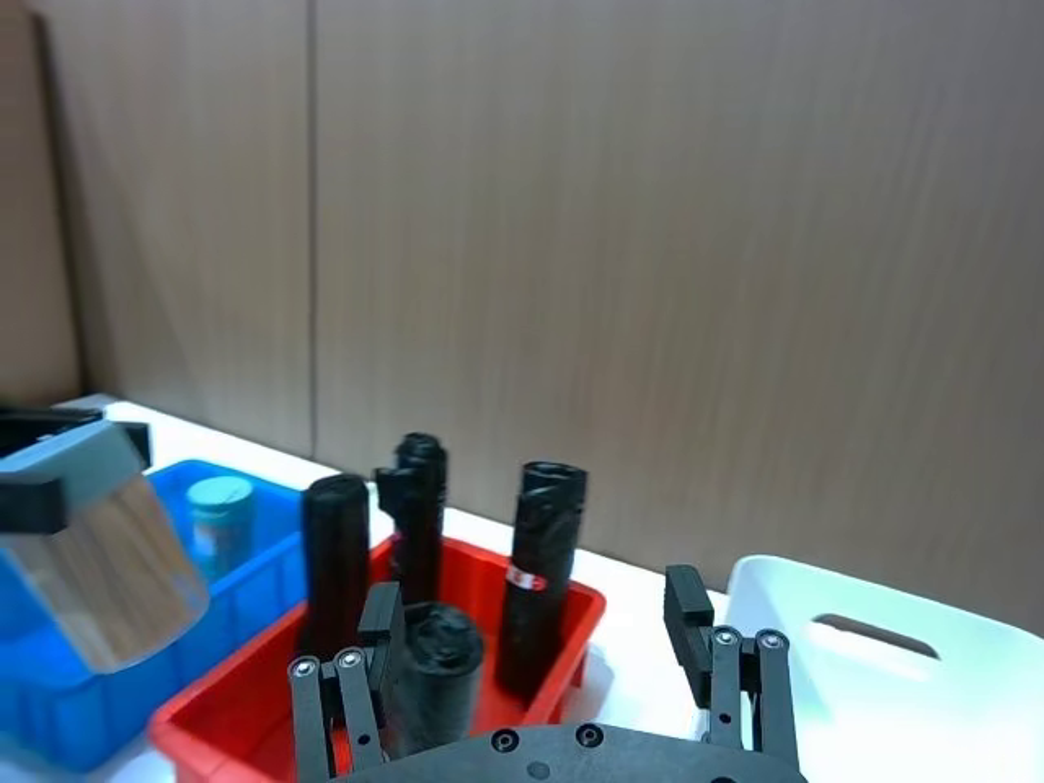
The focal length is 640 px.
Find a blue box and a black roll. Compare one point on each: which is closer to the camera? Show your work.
Blue box: pixel (74, 716), depth ≈ 34.7 cm
Black roll: pixel (552, 496), depth ≈ 41.6 cm
Compare the depths: 34.7 < 41.6
Closer: blue box
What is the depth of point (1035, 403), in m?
0.467
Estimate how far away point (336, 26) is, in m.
0.612
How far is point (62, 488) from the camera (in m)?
0.202
